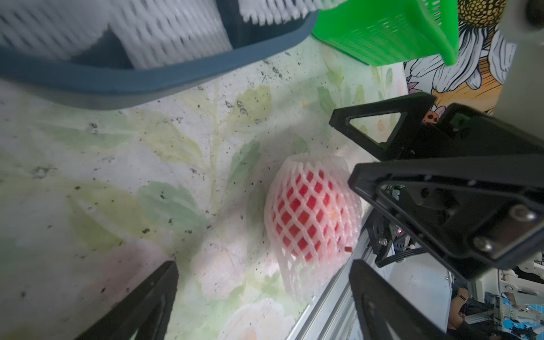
| move to the green basket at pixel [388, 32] in tool frame (inches; use signs: + is right and up and forward) | 4.6, 4.4, 6.0 |
